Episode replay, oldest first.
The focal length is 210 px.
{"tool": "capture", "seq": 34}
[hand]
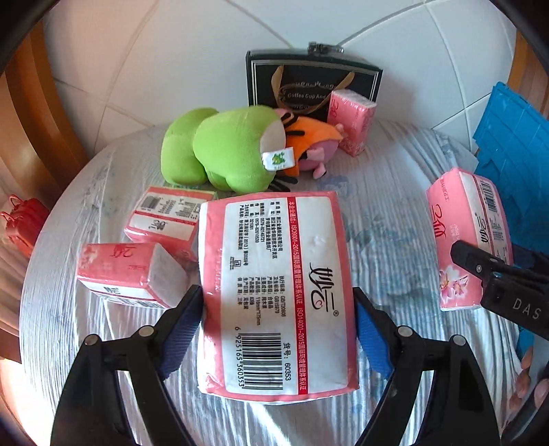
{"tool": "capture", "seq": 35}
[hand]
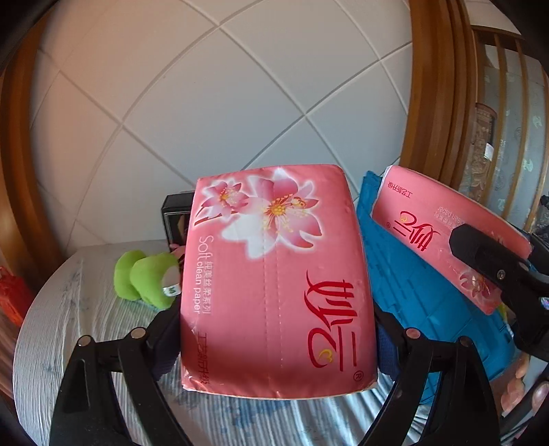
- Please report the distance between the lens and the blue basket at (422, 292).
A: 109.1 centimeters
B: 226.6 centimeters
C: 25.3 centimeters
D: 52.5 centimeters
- C
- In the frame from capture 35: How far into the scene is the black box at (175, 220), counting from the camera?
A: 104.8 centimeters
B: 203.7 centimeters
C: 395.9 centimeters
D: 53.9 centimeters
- D
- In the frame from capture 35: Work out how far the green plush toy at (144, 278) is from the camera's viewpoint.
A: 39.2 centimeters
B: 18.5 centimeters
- A
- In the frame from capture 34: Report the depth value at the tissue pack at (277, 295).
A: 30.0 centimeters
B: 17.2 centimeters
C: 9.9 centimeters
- C
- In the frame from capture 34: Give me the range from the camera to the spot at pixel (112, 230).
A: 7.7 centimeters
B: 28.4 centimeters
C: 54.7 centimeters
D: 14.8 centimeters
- B
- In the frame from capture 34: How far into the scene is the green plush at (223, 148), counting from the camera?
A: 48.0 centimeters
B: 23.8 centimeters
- B
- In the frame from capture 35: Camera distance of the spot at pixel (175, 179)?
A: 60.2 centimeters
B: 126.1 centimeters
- A
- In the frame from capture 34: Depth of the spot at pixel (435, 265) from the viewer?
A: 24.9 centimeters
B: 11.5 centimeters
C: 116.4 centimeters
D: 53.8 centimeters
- A
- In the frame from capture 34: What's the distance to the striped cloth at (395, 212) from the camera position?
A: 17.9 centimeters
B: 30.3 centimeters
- B
